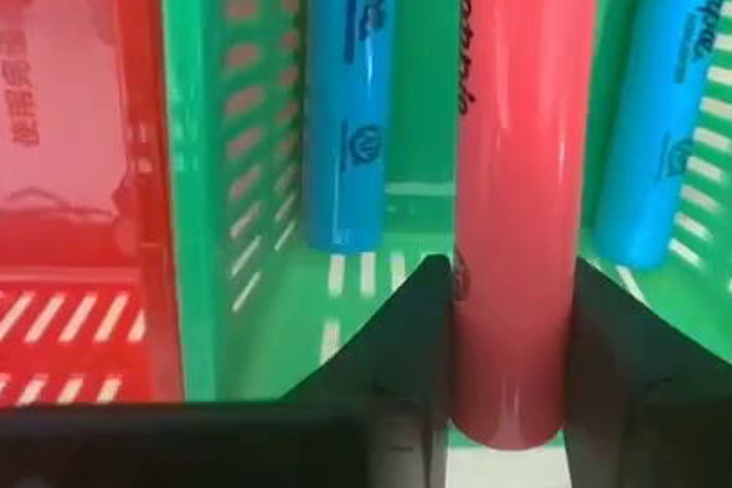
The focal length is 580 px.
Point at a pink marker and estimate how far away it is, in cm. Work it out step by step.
Pixel: (509, 125)
Endpoints: (456, 148), (582, 153)
Apparent span = sqrt((582 - 456)^2 + (153 - 148)^2) = 126 px
Real span ≈ 1.8 cm
Depth = focal length * real span / apparent span = 580 * 1.8 / 126 = 8.3 cm
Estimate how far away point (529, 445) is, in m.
0.09
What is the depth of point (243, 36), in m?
0.09
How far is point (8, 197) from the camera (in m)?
0.13
